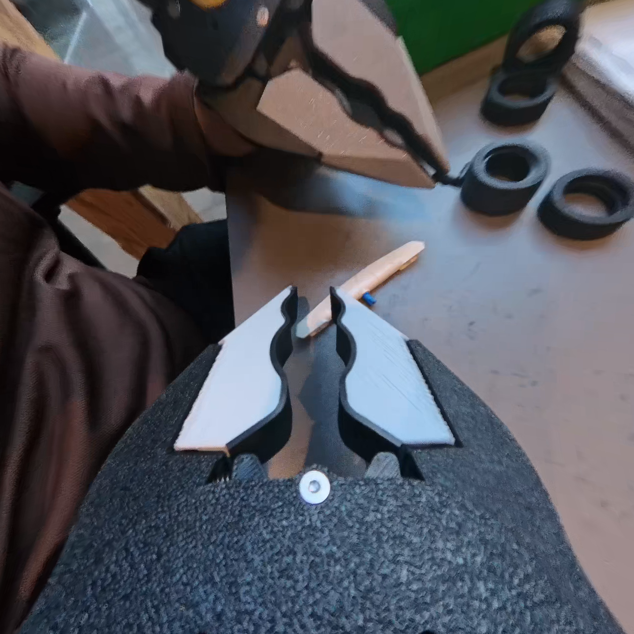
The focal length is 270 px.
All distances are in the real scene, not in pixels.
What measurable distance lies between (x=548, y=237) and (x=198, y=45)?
0.22m

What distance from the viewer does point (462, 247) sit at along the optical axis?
173 millimetres

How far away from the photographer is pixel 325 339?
6.68 inches

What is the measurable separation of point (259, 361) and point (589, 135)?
0.870ft

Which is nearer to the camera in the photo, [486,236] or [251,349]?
[251,349]

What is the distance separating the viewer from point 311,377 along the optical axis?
0.16 meters

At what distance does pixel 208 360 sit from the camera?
0.286ft

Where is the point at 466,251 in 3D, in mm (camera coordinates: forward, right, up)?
(171, 96, 42)

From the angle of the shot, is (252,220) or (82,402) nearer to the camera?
(82,402)

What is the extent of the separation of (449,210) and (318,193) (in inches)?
3.94

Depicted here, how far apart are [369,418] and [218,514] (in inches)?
1.54

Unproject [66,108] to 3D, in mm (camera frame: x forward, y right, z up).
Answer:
(225, -212, 176)

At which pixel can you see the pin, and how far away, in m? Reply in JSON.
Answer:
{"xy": [450, 180], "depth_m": 0.146}

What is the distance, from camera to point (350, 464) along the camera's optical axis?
0.463ft

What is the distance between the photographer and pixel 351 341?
0.318 ft

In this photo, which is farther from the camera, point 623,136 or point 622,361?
point 623,136

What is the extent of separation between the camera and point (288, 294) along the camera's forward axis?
0.13m

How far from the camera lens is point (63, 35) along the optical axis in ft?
8.12

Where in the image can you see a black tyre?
(504, 178)
